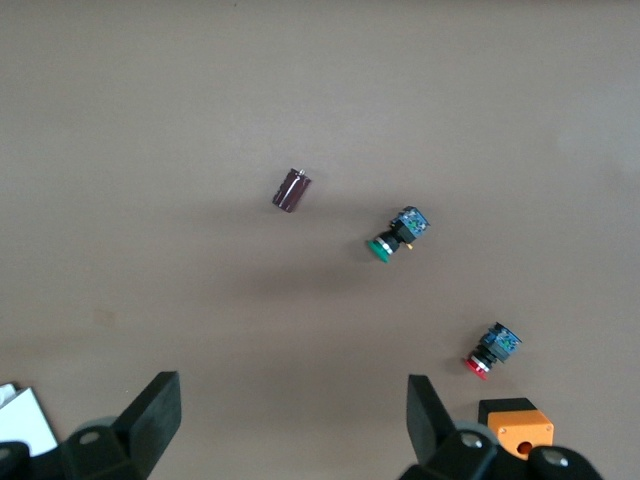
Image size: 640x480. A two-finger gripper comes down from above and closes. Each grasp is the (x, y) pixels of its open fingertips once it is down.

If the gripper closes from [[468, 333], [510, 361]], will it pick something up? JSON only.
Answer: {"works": true}

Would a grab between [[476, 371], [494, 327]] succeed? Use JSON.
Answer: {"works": false, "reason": "finger_hits_object"}

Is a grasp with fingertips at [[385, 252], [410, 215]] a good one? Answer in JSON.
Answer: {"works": false, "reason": "too_narrow"}

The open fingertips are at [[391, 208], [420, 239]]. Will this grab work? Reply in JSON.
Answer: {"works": true}

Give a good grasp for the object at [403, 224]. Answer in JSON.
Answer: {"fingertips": [[383, 217], [412, 250]]}

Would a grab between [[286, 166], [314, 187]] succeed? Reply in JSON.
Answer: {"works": true}

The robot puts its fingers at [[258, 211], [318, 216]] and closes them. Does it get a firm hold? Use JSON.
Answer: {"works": false, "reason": "slips"}

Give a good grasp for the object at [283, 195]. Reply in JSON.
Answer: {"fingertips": [[275, 180], [308, 201]]}

